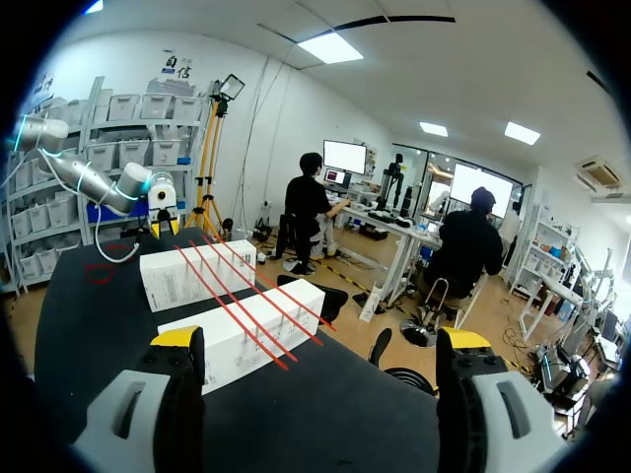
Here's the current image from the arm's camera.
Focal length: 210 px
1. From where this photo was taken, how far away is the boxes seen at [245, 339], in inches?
9.8 inches.
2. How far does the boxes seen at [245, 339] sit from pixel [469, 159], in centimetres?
627.4 centimetres.
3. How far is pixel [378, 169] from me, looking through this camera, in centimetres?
542.6 centimetres.
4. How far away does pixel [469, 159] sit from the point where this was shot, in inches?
168.5 inches.
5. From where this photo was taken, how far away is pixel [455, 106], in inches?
87.5 inches.
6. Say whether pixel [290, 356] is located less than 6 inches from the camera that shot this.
No.
